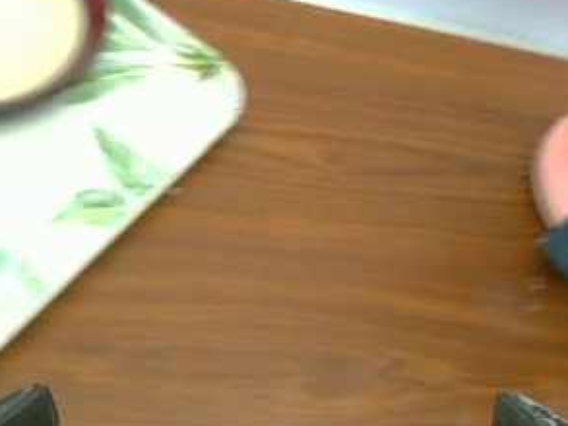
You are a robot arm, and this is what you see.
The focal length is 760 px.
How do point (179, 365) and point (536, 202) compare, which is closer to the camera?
Of point (179, 365) and point (536, 202), the camera is closer to point (179, 365).

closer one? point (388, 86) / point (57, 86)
Out of point (388, 86) and point (57, 86), closest to the camera is point (57, 86).

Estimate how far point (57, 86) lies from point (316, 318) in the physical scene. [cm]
The direct distance between point (316, 318) and point (57, 86) works out to 22.2 centimeters.

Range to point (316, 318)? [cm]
From the lens, point (316, 318) is about 48.3 centimeters away.

